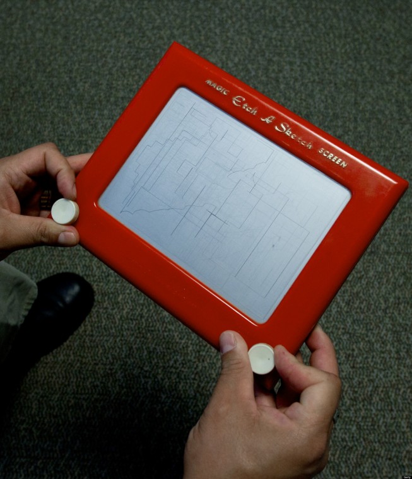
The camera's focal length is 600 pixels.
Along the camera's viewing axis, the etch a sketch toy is 0.54 meters out.
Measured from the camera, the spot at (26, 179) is 0.61 meters away.
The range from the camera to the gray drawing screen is 0.54 meters.
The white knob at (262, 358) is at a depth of 0.51 meters.
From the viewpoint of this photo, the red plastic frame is 0.54 meters away.
